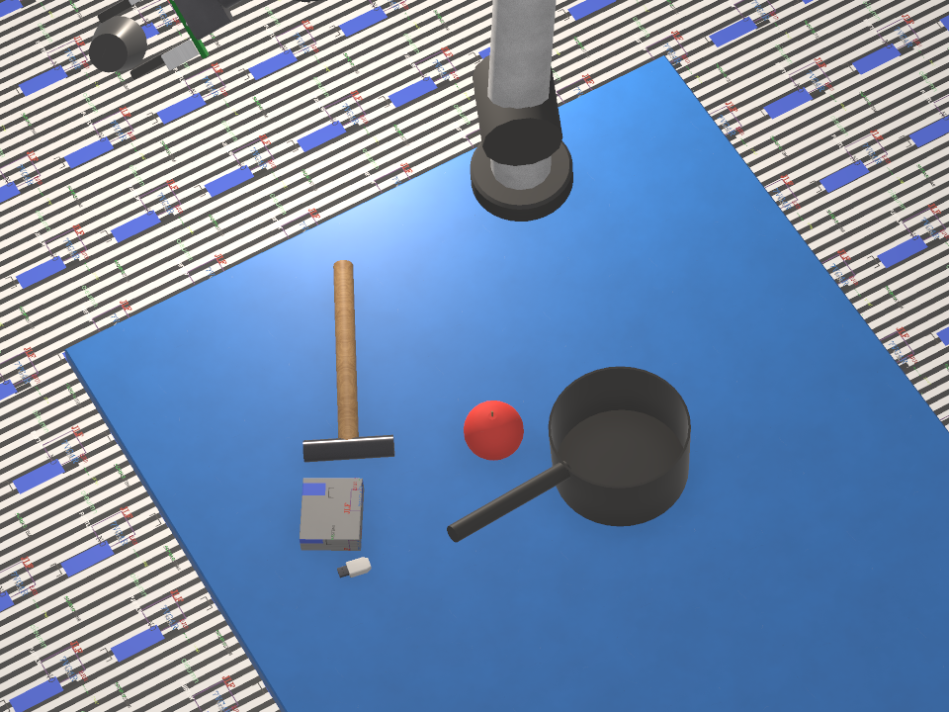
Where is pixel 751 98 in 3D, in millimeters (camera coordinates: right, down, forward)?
(416, -386, 5793)

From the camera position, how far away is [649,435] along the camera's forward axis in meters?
4.698

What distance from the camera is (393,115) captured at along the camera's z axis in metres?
5.809

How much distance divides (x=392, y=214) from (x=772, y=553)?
683 millimetres

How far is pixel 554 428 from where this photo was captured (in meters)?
4.641

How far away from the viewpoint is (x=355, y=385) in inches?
186.60

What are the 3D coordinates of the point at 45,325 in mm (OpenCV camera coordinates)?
(-625, -44, 5637)

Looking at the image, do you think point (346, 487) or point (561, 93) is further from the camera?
point (561, 93)

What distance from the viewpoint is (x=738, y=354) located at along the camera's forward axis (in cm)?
475.9

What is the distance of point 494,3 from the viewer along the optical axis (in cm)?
458.9

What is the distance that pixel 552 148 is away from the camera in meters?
4.770

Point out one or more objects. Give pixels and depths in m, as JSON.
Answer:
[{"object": "box", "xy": [331, 514], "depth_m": 4.633}, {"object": "pot", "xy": [607, 452], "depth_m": 4.688}]

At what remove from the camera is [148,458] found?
4.720m

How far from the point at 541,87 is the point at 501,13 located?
151mm

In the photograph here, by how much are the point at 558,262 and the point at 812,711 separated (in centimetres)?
69.9

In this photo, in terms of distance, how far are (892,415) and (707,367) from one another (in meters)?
0.235

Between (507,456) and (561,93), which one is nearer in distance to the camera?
(507,456)

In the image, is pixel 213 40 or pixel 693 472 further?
pixel 213 40
